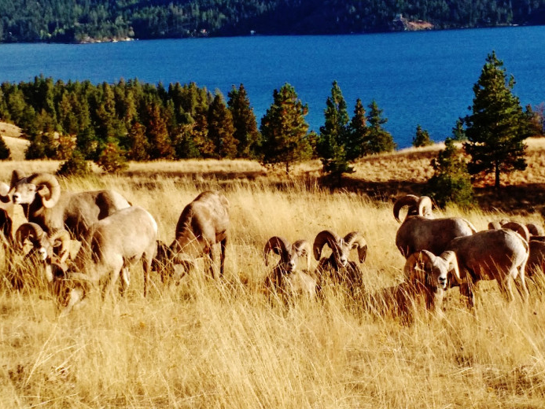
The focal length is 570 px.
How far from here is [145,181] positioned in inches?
970

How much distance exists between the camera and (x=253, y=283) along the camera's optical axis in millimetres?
7676

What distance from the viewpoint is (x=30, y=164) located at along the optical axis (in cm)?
3585

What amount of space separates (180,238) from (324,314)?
2506 millimetres

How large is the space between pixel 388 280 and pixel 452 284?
5.28ft

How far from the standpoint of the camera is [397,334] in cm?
600

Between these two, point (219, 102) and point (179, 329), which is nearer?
point (179, 329)

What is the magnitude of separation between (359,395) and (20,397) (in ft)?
8.97

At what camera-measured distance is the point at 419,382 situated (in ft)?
15.7

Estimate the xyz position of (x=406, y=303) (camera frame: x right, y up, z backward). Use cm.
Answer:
(148, -110, -630)

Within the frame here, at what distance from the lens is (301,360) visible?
506 cm

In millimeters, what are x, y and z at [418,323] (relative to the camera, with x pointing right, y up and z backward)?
(1549, -1263, -6062)

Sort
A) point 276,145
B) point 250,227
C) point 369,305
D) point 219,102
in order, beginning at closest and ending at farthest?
1. point 369,305
2. point 250,227
3. point 276,145
4. point 219,102

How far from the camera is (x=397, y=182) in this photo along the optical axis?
35831 mm

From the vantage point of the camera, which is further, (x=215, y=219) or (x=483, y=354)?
(x=215, y=219)

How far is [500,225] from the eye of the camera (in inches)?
333

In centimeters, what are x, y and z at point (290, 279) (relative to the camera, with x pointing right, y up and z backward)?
(21, -88, -667)

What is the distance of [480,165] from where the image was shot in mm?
33832

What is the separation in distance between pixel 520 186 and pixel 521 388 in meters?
32.9

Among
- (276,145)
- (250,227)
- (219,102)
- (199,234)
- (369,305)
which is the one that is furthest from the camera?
(219,102)

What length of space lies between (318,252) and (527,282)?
252cm

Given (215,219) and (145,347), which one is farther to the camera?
(215,219)

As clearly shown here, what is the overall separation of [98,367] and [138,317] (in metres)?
1.16
